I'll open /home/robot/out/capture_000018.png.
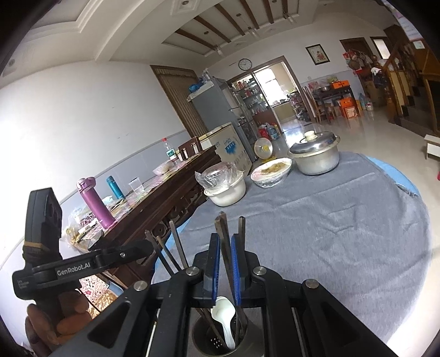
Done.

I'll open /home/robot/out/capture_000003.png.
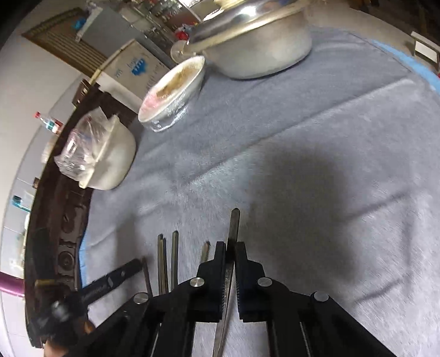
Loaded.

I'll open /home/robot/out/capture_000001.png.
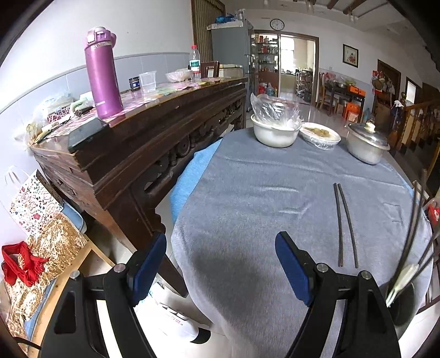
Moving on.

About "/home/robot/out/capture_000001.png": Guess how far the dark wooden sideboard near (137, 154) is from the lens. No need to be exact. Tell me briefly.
That's 0.3 meters.
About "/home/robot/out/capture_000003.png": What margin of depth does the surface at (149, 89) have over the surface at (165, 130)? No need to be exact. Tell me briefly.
Close to 1.2 meters.
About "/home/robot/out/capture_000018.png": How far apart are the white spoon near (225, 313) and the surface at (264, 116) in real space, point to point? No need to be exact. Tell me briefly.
Straight line: 4.8 meters.
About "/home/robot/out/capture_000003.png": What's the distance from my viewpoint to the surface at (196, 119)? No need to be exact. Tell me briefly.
0.3 meters or so.
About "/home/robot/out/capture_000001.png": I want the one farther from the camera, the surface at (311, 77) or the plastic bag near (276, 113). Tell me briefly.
My answer is the surface at (311, 77).
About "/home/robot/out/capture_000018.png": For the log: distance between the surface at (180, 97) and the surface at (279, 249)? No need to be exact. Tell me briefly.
Approximately 3.2 meters.
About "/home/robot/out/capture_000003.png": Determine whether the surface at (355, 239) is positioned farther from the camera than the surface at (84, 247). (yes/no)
no
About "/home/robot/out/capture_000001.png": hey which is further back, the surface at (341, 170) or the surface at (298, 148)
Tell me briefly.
The farther one is the surface at (298, 148).
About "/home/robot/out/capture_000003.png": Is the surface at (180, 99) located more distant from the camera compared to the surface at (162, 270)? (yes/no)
yes
